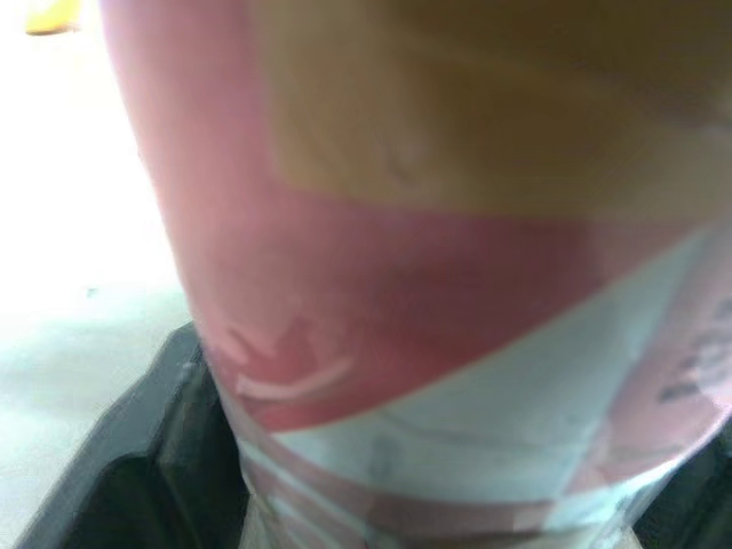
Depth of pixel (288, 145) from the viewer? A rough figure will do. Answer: About 5 centimetres.
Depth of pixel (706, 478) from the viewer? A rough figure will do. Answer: About 6 centimetres.
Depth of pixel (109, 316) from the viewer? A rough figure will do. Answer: About 12 centimetres.
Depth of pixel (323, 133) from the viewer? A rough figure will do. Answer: About 5 centimetres.
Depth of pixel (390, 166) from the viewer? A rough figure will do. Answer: About 5 centimetres.
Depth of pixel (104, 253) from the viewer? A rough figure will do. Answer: About 14 centimetres.
